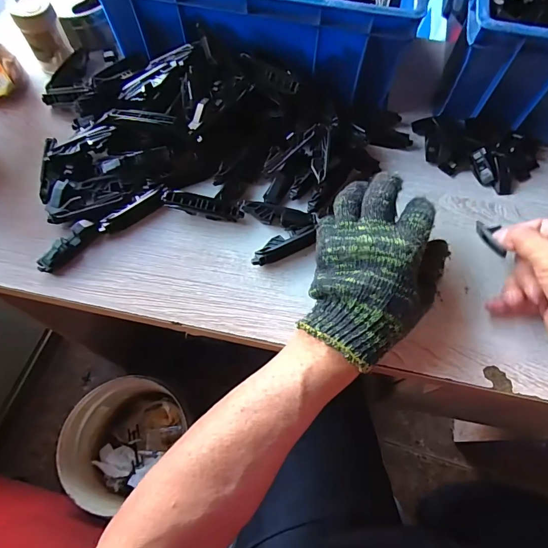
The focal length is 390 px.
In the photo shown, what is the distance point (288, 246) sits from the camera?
38.8 cm

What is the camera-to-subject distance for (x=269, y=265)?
393 mm

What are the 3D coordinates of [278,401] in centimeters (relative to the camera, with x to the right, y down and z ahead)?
(0.4, 10.0, 30.3)

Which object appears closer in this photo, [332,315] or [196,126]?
[332,315]

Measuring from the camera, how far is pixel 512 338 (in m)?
0.364

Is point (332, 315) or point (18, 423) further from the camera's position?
point (18, 423)

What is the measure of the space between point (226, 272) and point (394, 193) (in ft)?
0.571

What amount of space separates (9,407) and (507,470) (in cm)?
125.5

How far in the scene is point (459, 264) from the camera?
39.3 cm

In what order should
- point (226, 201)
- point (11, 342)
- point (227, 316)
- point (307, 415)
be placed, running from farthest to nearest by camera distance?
1. point (11, 342)
2. point (226, 201)
3. point (227, 316)
4. point (307, 415)

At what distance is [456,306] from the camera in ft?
1.234

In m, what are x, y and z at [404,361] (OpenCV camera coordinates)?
(0.120, 0.081, 0.356)

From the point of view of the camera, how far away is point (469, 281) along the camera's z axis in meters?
0.388

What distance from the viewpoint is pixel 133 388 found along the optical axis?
3.211 feet

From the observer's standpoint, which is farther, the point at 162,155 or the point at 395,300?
the point at 162,155

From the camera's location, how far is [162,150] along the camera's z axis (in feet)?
1.338

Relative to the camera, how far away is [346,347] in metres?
0.307

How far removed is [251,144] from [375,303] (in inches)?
9.01

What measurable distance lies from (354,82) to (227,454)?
0.396 metres

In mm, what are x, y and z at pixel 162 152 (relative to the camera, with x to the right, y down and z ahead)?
(-117, -128, 408)

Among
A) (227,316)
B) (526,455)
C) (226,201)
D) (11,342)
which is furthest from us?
(11,342)

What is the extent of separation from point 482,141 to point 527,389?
27.3 centimetres

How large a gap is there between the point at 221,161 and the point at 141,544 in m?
0.350
